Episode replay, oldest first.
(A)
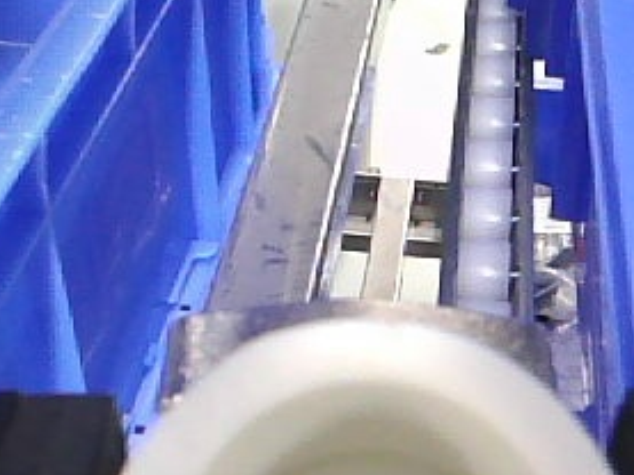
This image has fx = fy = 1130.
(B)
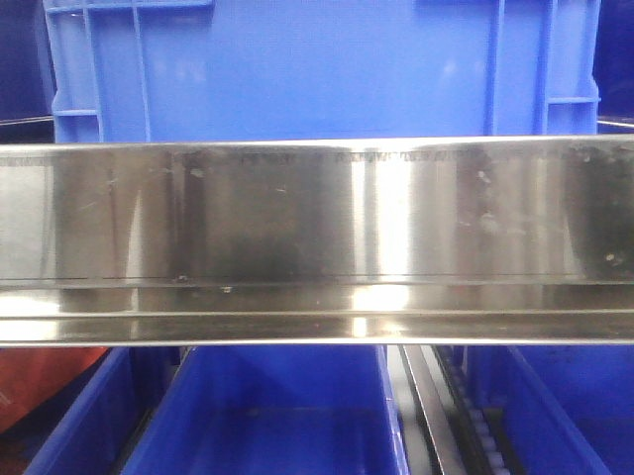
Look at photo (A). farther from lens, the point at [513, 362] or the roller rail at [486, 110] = the roller rail at [486, 110]
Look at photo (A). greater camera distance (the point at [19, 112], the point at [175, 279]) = the point at [175, 279]
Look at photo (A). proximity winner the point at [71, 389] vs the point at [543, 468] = the point at [543, 468]
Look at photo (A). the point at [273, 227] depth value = 44.4 centimetres
